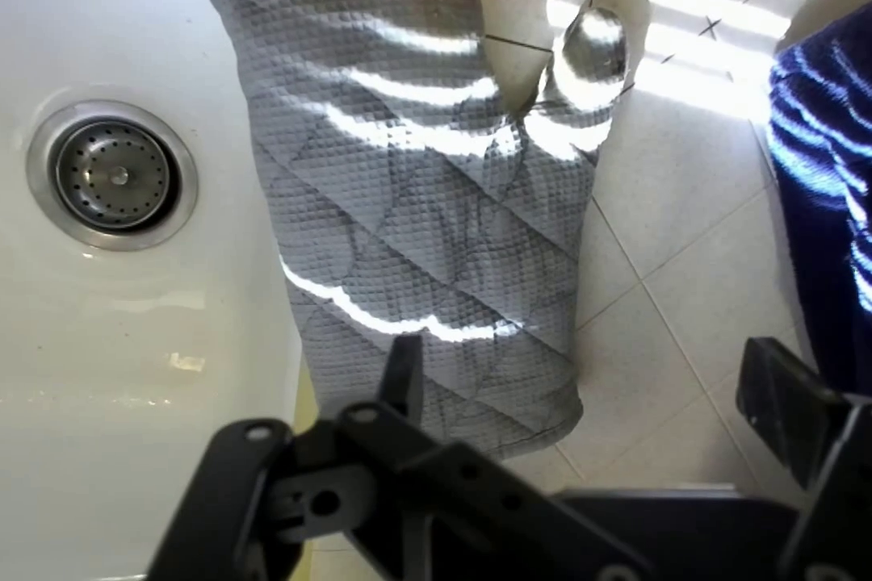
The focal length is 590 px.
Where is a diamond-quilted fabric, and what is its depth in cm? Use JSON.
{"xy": [429, 188], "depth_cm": 28.7}
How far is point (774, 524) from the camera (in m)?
0.088
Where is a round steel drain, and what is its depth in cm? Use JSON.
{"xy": [110, 166], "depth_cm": 44.8}
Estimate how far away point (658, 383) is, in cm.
41.1
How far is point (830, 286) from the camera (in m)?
0.348
